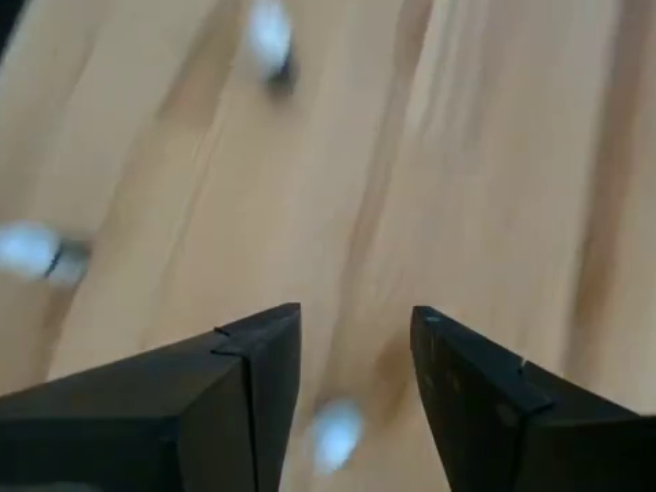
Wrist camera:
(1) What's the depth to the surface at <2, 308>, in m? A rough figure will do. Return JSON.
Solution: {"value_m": 0.21}
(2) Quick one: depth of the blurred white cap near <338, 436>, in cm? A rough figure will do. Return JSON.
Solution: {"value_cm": 18}
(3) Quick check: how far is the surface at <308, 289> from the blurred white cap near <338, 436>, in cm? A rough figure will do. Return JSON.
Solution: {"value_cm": 6}
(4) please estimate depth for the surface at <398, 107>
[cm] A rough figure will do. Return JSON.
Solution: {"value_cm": 22}
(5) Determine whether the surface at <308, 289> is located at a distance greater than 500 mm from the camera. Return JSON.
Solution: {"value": false}
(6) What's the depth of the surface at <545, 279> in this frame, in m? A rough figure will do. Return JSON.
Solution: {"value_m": 0.19}
